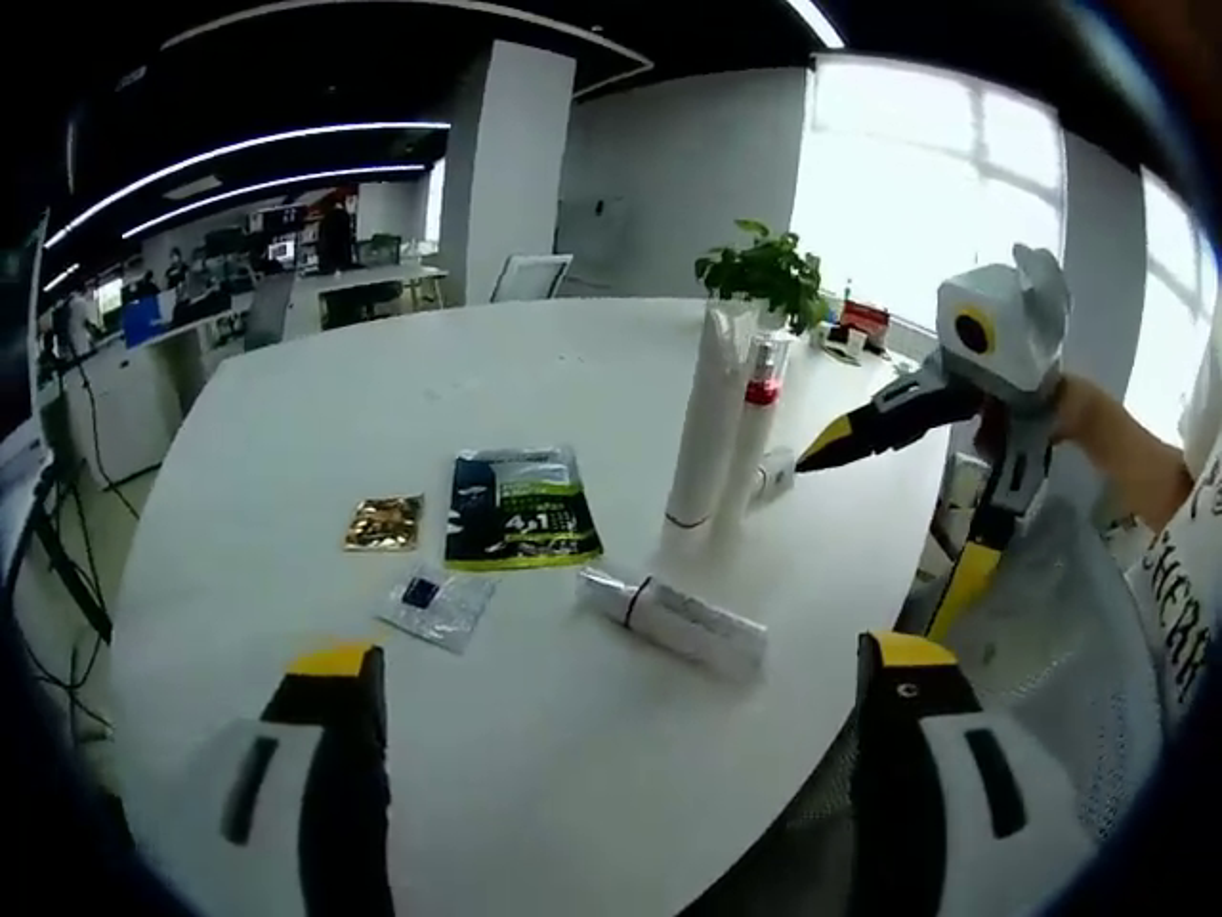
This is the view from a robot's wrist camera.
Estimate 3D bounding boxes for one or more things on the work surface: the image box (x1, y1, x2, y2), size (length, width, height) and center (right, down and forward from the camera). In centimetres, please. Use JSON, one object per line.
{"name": "white plastic tube", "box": [579, 562, 768, 680], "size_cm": [12.8, 2.8, 2.9], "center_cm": [3.6, 10.0, 22.7]}

